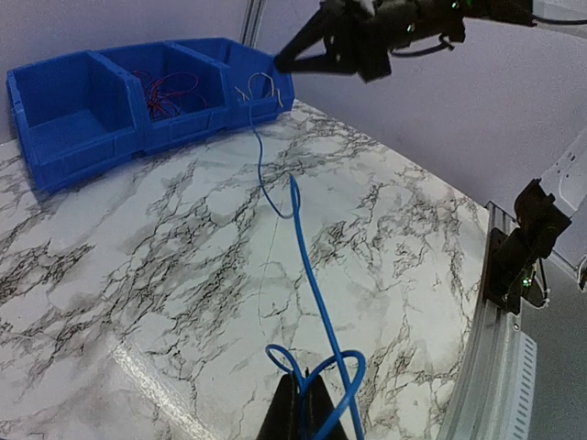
Query: For this photo, is the point at (461,102) or the point at (415,326) closer to the camera?
Result: The point at (415,326) sits closer.
Query: When you look at this photo, can you tell me which of the two, the point at (492,340) or the point at (294,115), is positioned farther away from the camera that took it?
Result: That's the point at (294,115).
Query: What's the depth to the point at (188,134)? Round it.
Result: Its depth is about 42cm.
Query: Let me know whether the point at (317,137) is farther from the camera than 90cm.
Result: no
